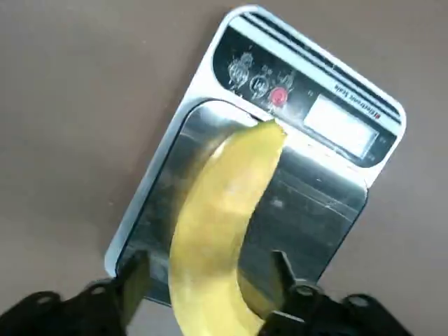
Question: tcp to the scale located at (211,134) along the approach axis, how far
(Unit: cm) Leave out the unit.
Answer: 2.5

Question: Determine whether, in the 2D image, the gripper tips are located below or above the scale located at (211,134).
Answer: Below.

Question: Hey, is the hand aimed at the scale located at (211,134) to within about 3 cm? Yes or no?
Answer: No.

